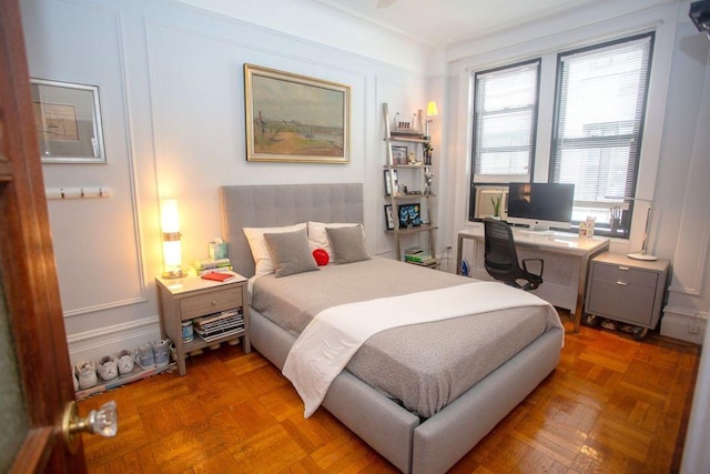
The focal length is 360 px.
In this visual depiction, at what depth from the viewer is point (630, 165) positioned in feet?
11.0

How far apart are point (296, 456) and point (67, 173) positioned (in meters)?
2.22

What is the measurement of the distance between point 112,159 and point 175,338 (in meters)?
1.30

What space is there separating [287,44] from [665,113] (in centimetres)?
329

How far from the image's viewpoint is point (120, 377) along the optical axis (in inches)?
95.5

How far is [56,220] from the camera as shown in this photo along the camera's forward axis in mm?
2332

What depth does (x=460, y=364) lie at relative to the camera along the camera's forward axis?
172 cm

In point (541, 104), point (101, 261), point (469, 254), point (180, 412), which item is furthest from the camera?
point (469, 254)

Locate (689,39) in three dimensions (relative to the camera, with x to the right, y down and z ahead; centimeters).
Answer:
(267, -158, 289)

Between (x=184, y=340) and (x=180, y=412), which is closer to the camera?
(x=180, y=412)

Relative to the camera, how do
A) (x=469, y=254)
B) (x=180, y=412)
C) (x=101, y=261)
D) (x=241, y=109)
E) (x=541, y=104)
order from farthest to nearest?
(x=469, y=254)
(x=541, y=104)
(x=241, y=109)
(x=101, y=261)
(x=180, y=412)

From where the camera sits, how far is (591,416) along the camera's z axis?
211 cm

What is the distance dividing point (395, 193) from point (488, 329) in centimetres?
249

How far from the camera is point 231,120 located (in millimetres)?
3031

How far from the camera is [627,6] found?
3.14m

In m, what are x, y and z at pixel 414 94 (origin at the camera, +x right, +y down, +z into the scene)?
(0.73, -1.74, 4.45)

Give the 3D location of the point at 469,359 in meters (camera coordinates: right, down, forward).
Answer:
(0.56, 0.59, 1.76)

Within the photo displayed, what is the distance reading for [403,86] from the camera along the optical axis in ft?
14.1

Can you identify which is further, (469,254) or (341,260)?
(469,254)

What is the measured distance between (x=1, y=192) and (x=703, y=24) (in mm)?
3413

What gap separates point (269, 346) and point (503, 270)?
216cm

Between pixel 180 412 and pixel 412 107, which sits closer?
pixel 180 412

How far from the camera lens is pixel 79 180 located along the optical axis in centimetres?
238
